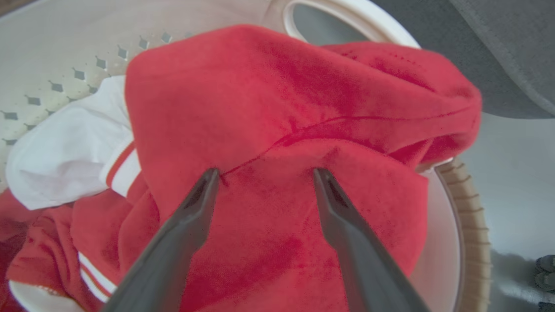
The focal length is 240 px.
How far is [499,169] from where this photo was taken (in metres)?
0.35

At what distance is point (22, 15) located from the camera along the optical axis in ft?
0.27

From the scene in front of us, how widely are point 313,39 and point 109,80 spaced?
0.24m

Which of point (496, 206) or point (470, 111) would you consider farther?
point (496, 206)

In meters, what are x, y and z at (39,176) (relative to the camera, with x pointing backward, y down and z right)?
(-0.116, 0.011, -0.127)

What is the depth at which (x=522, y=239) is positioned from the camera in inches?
13.20

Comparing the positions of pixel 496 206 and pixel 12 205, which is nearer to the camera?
pixel 12 205

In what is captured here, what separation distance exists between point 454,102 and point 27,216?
0.760ft

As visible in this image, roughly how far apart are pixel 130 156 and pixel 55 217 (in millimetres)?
77

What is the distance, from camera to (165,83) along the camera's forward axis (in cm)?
8.8

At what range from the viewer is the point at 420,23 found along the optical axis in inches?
9.64

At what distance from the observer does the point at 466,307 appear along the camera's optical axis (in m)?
0.10

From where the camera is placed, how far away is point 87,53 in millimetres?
111

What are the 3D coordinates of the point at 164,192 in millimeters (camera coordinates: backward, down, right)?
(-96, 15, -47)

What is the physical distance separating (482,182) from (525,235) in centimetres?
10.7

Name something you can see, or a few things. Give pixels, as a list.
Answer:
- red fabric [294,103]

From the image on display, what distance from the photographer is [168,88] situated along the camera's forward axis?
0.09 meters

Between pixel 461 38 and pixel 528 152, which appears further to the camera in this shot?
pixel 528 152
